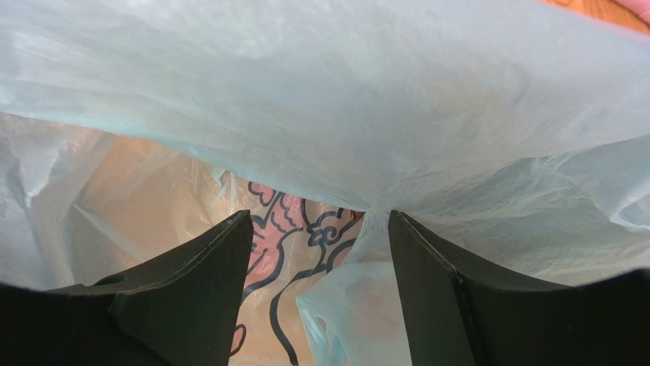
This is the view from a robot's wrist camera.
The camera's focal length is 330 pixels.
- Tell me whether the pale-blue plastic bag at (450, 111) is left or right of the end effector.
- Right
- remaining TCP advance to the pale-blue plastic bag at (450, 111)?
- Around 7.0 cm
